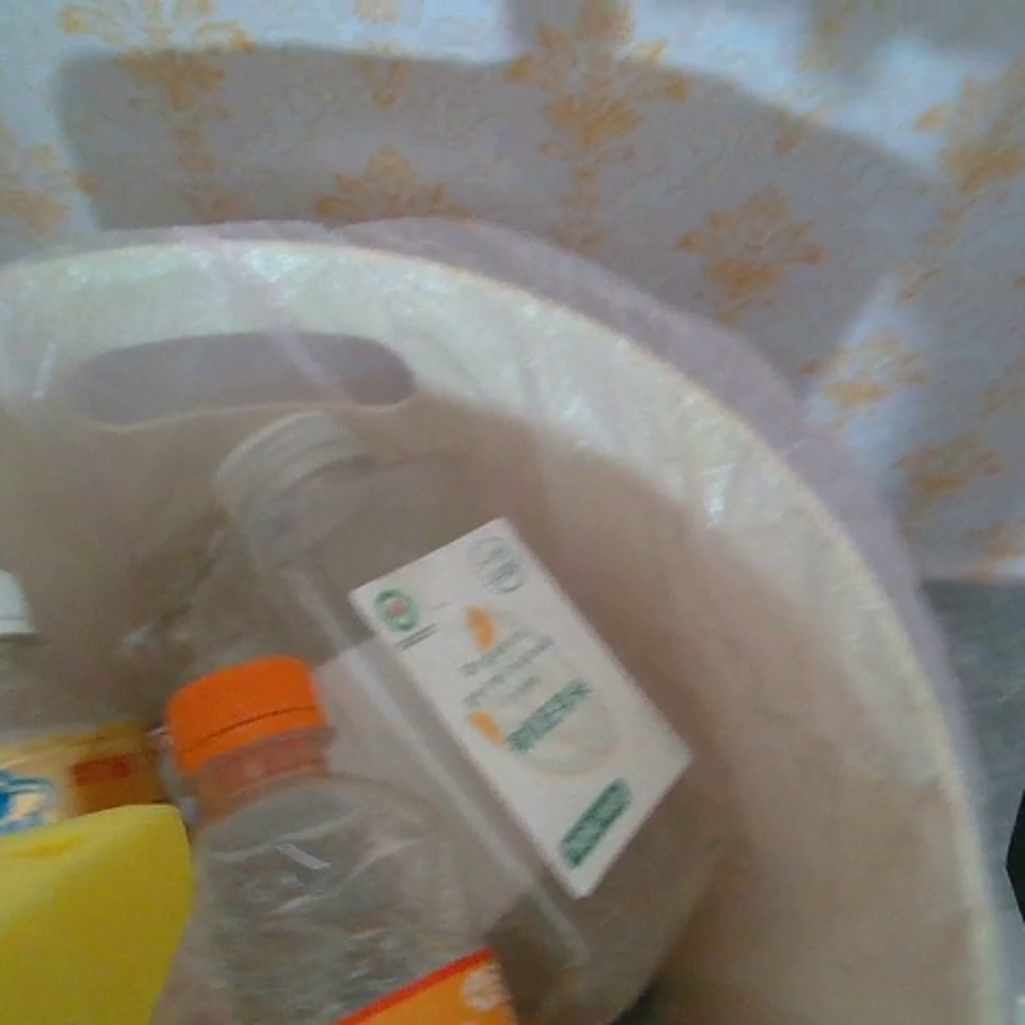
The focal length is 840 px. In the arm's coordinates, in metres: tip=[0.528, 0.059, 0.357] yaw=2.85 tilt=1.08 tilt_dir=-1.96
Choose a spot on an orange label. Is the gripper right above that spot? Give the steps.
Orange label: pixel (460, 994)
Going straight down, the gripper lands at: (522, 959)
Error right in the image ≈ -0.014 m
Error up in the image ≈ -0.010 m
Image right, in the arm's axes = (cos(yaw), sin(yaw)) = (cos(2.85), sin(2.85)) = (-0.958, 0.287)
Image up, in the arm's axes = (-sin(yaw), cos(yaw)) = (-0.287, -0.958)
Move = error right × image right + error up × image up = -0.014 × (-0.958, 0.287) + (-0.010) × (-0.287, -0.958) = (0.016, 0.006) m
Target = tip + move = (0.528, 0.059) + (0.016, 0.006) = (0.544, 0.065) m
Length of the move = √(0.016² + 0.006²) = 0.017 m
Lined up (within 0.02 m)? 0.017 < 0.02, so yes
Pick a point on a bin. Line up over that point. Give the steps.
Bin: pixel (86, 383)
Going straight down, the gripper lands at: (522, 959)
Error right in the image ≈ -0.118 m
Error up in the image ≈ 0.123 m
Image right, in the arm's axes = (cos(yaw), sin(yaw)) = (cos(2.85), sin(2.85)) = (-0.958, 0.287)
Image up, in the arm's axes = (-sin(yaw), cos(yaw)) = (-0.287, -0.958)
Move = error right × image right + error up × image up = -0.118 × (-0.958, 0.287) + 0.123 × (-0.287, -0.958) = (0.078, -0.152) m
Target = tip + move = (0.528, 0.059) + (0.078, -0.152) = (0.606, -0.093) m
Length of the move = √(0.078² + (-0.152)²) = 0.171 m
Lined up already (within 0.02 m)? 0.171 ≥ 0.02, so no
